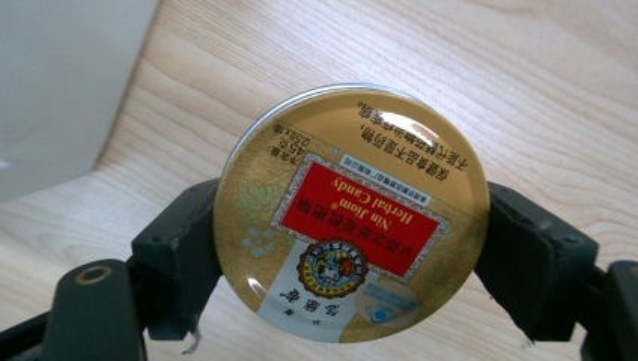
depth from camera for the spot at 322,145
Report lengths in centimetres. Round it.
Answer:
7 centimetres
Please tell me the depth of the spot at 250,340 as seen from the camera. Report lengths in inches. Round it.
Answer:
7 inches
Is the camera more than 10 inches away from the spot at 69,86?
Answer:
no
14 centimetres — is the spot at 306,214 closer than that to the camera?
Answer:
yes
